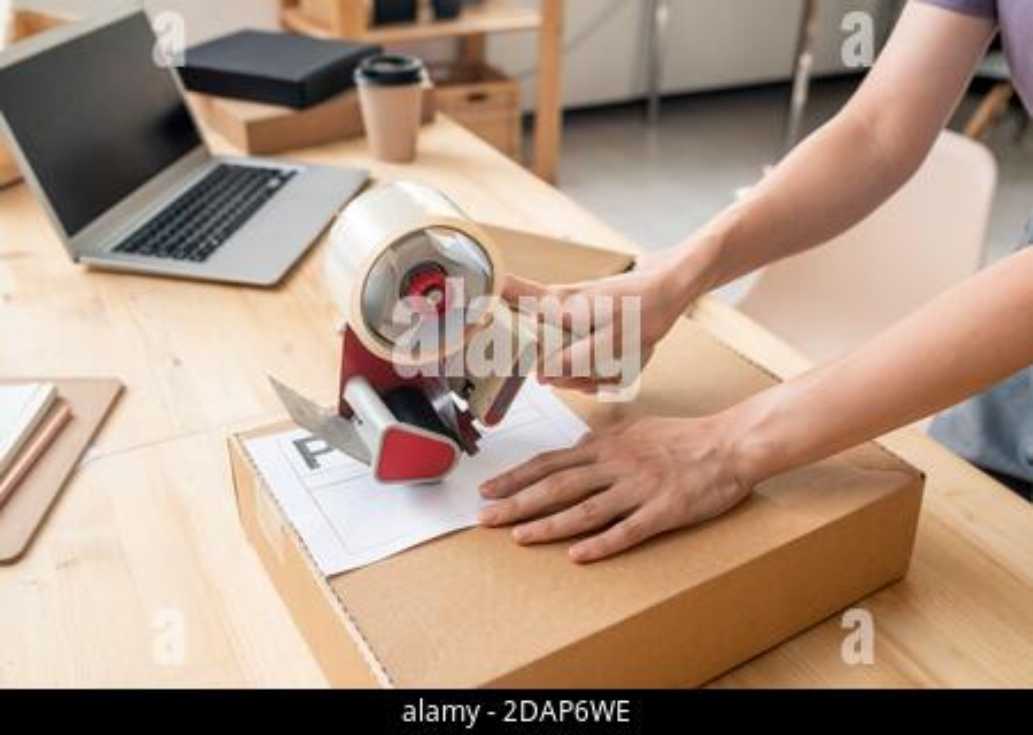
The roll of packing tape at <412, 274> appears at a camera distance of 942 millimeters.
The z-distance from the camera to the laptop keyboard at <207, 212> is 1478 millimeters.
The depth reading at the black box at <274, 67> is 1694 millimeters.
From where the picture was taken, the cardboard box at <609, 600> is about 931 millimeters away.
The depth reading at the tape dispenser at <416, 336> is 962 millimeters.
